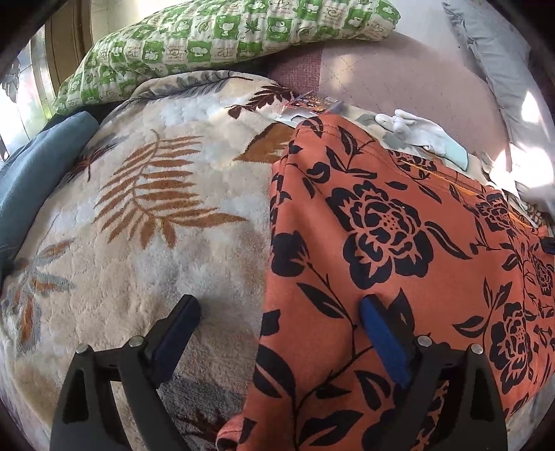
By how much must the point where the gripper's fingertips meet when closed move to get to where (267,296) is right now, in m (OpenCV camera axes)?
(-0.004, -0.009, -0.040)

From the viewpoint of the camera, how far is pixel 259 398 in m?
0.063

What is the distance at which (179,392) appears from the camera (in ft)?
0.268

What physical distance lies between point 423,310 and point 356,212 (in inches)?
2.83

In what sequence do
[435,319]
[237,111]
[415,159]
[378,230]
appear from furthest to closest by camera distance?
[237,111] > [415,159] > [378,230] > [435,319]

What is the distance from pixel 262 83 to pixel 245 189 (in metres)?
0.220

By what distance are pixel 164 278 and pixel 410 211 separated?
0.559ft

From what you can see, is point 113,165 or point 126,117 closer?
point 113,165

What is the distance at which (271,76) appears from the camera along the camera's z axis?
303mm

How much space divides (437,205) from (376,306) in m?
0.111

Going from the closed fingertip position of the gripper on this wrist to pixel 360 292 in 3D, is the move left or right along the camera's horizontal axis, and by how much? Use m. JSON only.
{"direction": "right", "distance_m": 0.044}

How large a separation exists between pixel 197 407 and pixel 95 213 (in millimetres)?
180

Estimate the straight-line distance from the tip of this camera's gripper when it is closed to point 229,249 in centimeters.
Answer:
4.1

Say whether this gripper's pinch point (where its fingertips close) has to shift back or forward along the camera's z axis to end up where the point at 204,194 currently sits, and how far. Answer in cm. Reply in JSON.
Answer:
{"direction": "forward", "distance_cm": 3.0}

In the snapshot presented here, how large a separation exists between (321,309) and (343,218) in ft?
0.192

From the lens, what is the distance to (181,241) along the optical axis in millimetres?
134

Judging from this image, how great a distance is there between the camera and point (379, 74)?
0.245 meters

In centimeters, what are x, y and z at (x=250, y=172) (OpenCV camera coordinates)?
(-2.3, -5.7, 17.8)

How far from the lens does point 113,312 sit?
9.9 centimetres

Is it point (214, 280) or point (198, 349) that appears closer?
point (198, 349)

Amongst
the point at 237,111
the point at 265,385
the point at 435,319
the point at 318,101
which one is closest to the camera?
the point at 265,385

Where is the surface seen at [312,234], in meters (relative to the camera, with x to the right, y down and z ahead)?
(0.019, -0.002, 0.112)

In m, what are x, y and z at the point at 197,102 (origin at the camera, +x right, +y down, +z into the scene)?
(-0.119, -0.205, 0.256)

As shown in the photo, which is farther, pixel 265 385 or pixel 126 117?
pixel 126 117

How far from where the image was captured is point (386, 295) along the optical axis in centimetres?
9.9

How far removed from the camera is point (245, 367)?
3.74 inches

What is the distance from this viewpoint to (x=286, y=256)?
0.328 feet
